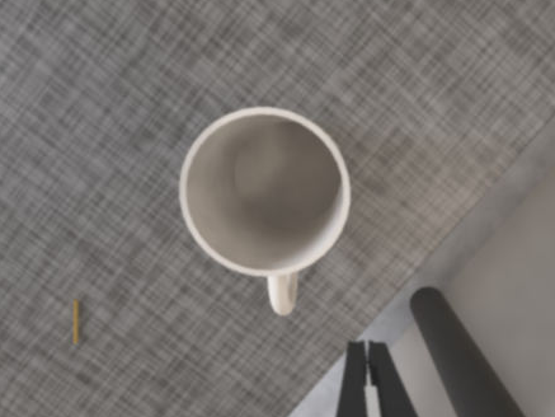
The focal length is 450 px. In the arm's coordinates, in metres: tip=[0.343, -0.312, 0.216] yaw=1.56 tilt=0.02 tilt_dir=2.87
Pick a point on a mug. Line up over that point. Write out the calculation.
Mug: pixel (266, 196)
Spot straight below the gripper: (347, 221)
Gap right in the picture ≈ -0.059 m
Gap up in the picture ≈ 0.017 m
Picture right, in the arm's axes = (cos(yaw), sin(yaw)) = (cos(1.56), sin(1.56)) = (0.011, 1.000)
Picture up, in the arm's axes = (-sin(yaw), cos(yaw)) = (-1.000, 0.011)
Move = gap right · picture right + gap up · picture up = -0.059 · (0.011, 1.000) + 0.017 · (-1.000, 0.011) = (-0.018, -0.059) m
Target = tip + move = (0.343, -0.312) + (-0.018, -0.059) = (0.325, -0.371) m
Length of the move = √((-0.018)² + (-0.059)²) = 0.062 m
Lined up before moving (within 0.02 m)? 0.062 ≥ 0.02, so no
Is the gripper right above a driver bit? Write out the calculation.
Driver bit: pixel (75, 321)
Spot straight below the gripper: (347, 221)
Gap right in the picture ≈ -0.200 m
Gap up in the picture ≈ -0.079 m
Picture right, in the arm's axes = (cos(yaw), sin(yaw)) = (cos(1.56), sin(1.56)) = (0.011, 1.000)
Picture up, in the arm's axes = (-sin(yaw), cos(yaw)) = (-1.000, 0.011)
Move = gap right · picture right + gap up · picture up = -0.200 · (0.011, 1.000) + (-0.079) · (-1.000, 0.011) = (0.077, -0.201) m
Target = tip + move = (0.343, -0.312) + (0.077, -0.201) = (0.420, -0.513) m
Length of the move = √(0.077² + (-0.201)²) = 0.215 m
Lined up (within 0.02 m)? 0.215 ≥ 0.02, so no
